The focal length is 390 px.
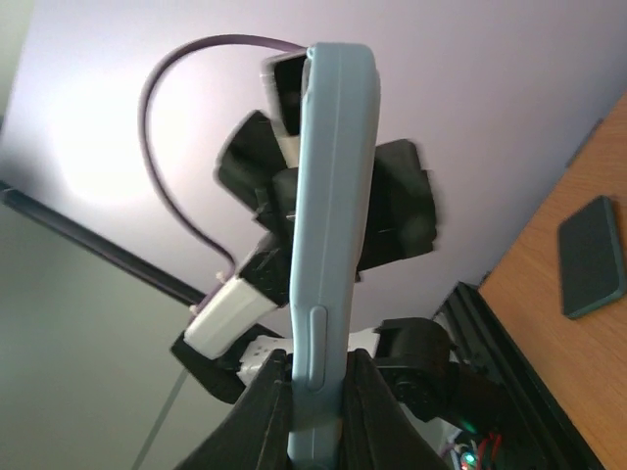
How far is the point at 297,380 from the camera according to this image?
0.075 metres

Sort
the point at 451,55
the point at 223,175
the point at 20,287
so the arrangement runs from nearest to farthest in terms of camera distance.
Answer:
1. the point at 223,175
2. the point at 451,55
3. the point at 20,287

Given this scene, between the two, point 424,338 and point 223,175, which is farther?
point 424,338

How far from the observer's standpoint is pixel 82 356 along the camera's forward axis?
3.241 feet

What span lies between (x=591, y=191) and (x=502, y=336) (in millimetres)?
215

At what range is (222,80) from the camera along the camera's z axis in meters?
0.669

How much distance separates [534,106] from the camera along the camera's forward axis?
24.25 inches

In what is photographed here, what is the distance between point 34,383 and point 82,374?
0.161m

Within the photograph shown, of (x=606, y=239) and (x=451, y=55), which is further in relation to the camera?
(x=451, y=55)

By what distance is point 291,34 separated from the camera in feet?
2.093

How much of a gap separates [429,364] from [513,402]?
0.106m

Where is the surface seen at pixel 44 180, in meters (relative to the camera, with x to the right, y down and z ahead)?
(-0.552, -0.108, 0.779)

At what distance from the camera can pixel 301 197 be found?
6.8cm

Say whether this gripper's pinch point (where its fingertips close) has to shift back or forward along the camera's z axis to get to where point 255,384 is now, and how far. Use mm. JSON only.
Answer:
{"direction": "back", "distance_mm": 24}

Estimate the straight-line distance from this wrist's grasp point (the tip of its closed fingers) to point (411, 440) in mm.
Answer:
42

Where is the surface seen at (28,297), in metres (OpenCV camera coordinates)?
(-0.720, 0.162, 0.960)

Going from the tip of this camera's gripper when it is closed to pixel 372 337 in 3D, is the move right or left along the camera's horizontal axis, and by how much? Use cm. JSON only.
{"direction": "right", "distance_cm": 6.5}

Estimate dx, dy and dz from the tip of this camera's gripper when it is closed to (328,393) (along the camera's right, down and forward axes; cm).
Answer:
(0.2, -0.1, -2.0)

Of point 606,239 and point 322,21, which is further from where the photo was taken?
point 322,21

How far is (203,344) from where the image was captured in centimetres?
48.4

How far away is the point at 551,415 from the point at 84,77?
2.848ft

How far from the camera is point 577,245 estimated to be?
43.2 centimetres

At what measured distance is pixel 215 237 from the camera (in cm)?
75.6

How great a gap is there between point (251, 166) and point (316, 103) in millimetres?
239

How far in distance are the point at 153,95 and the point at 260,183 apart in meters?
0.511

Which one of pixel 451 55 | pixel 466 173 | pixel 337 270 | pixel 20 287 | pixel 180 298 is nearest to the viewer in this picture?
pixel 337 270

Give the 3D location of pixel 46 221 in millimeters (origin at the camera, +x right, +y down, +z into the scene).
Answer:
(-547, -23, 778)
